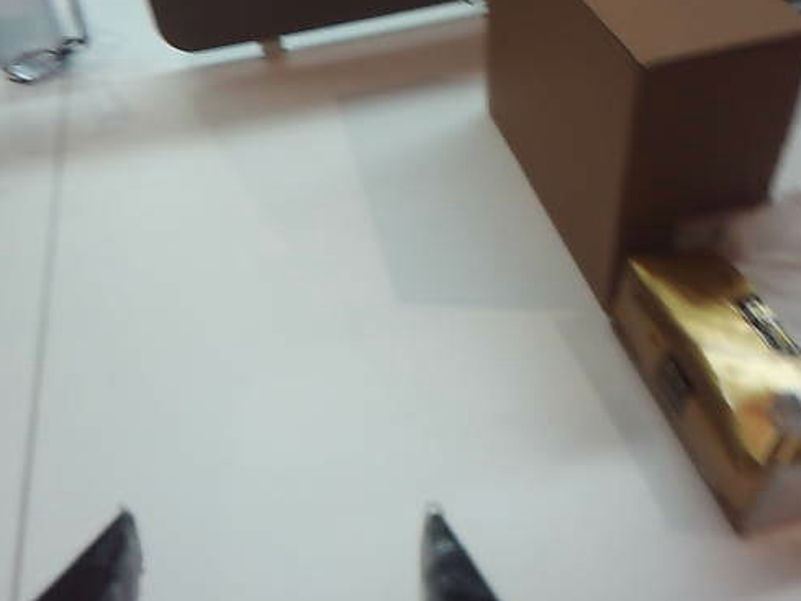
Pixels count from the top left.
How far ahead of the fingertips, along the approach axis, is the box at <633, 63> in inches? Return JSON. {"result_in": 11.3}
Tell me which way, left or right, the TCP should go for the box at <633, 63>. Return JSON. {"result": "right"}
